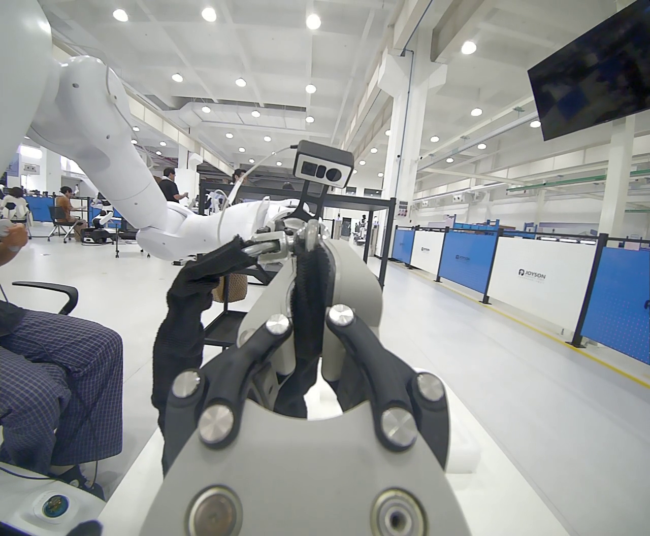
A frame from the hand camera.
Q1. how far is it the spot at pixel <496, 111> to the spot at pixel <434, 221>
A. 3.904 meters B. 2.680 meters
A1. B.

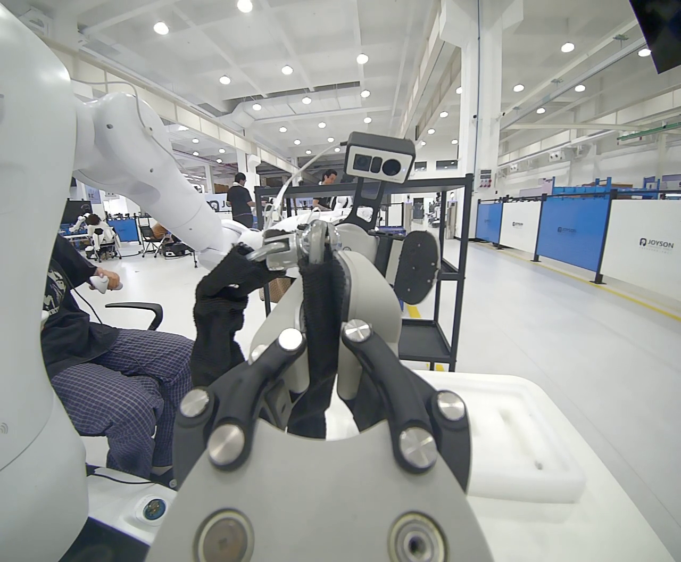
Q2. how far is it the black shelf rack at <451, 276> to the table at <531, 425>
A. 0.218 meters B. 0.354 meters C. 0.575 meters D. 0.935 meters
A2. C.

